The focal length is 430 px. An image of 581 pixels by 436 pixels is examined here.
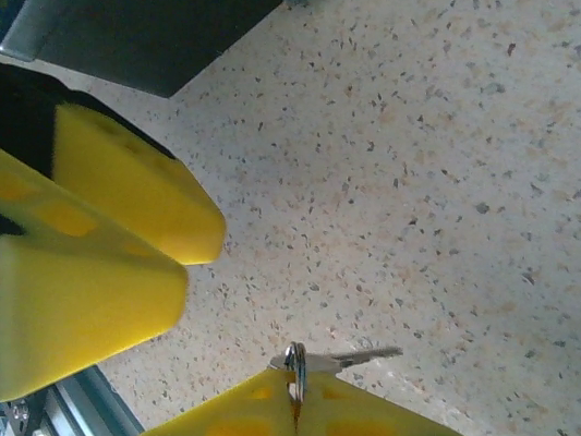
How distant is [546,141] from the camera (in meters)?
0.12

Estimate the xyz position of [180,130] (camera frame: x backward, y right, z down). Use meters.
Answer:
(-0.236, -0.060, -0.048)

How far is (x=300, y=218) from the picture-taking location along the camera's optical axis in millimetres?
179

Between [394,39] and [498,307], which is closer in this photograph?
[498,307]

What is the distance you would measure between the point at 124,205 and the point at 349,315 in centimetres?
8.9

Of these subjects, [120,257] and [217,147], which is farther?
[217,147]

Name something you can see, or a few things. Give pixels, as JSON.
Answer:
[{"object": "key", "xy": [347, 356]}]

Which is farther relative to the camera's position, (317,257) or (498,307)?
(317,257)

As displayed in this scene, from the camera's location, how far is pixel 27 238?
0.07m

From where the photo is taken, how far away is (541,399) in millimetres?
118

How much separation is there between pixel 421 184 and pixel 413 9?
6.2 centimetres

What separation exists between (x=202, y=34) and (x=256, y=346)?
147 mm

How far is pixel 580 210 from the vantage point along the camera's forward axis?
0.12m

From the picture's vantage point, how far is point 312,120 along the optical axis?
6.98 inches

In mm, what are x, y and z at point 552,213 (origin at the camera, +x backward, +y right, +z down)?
(-120, 74, -1)

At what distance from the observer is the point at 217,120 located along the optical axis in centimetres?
21.6

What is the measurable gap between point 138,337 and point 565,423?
0.12 metres

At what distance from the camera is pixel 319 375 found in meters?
0.09
